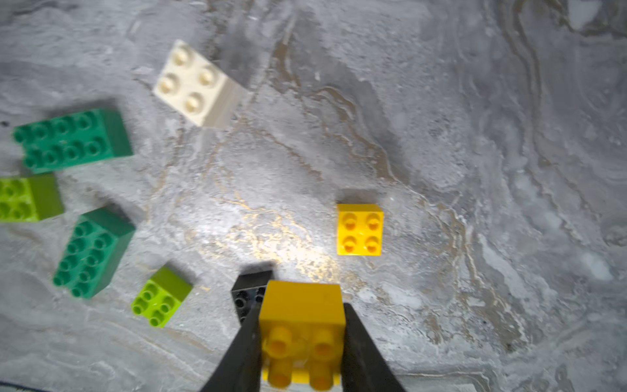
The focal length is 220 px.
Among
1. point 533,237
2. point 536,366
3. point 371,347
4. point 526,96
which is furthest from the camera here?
point 536,366

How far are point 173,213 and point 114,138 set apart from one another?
64mm

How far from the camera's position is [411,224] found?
176mm

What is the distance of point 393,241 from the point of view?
0.588ft

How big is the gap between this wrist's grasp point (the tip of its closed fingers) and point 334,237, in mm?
90

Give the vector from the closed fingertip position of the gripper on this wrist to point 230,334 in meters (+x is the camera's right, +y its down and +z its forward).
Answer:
(-0.069, 0.073, 0.108)

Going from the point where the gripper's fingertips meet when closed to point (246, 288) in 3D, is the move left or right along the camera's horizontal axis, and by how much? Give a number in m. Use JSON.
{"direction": "left", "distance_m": 0.046}

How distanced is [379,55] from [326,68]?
0.122 feet

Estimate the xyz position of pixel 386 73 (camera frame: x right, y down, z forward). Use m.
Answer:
(0.058, -0.077, 0.153)

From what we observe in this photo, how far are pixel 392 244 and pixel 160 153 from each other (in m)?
0.20

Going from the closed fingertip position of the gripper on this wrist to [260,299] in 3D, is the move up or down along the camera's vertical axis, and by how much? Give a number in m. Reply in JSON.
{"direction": "down", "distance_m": 0.028}

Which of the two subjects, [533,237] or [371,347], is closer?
[371,347]

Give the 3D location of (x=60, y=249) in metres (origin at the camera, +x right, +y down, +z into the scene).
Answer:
(-0.211, 0.047, 0.190)

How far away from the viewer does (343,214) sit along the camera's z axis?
156mm

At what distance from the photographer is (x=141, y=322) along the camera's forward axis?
8.01 inches

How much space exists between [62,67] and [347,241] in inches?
9.40

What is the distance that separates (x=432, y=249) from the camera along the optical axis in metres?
0.18

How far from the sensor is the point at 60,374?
21.8 cm

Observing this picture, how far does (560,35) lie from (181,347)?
37.5cm

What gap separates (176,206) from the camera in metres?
0.18

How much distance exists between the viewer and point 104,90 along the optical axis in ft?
0.53

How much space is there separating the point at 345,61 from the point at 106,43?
0.558ft

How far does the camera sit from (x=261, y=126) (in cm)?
16.4

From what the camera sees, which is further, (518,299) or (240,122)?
(518,299)

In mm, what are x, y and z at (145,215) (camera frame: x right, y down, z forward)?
(-131, 18, 181)

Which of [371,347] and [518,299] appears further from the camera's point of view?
[518,299]

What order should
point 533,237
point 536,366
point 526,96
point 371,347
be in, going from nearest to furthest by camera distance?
point 371,347 < point 526,96 < point 533,237 < point 536,366
